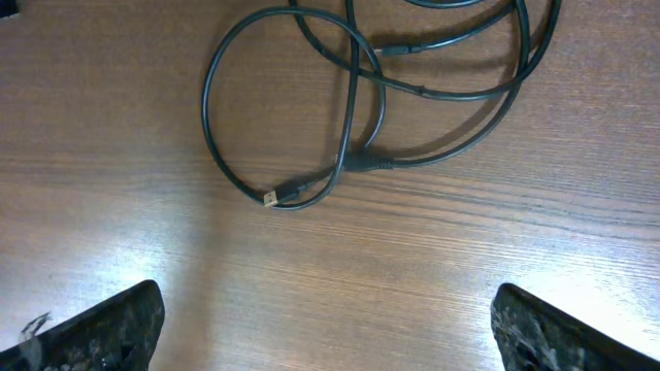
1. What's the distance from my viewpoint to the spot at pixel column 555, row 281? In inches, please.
roughly 10.2 inches
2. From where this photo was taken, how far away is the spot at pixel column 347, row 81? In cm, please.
roughly 26.2 centimeters
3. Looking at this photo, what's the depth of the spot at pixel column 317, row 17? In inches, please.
roughly 9.7 inches
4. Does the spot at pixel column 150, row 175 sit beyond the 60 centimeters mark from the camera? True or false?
false
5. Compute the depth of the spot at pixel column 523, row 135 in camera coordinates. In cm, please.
roughly 24.3 centimeters
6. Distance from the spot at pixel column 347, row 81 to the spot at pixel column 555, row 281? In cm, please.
roughly 22.6 centimeters
